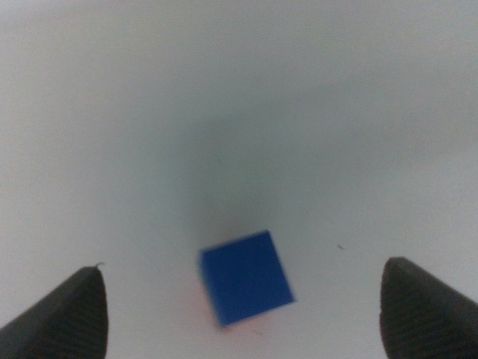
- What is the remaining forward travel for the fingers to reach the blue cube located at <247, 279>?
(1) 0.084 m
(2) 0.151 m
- 2
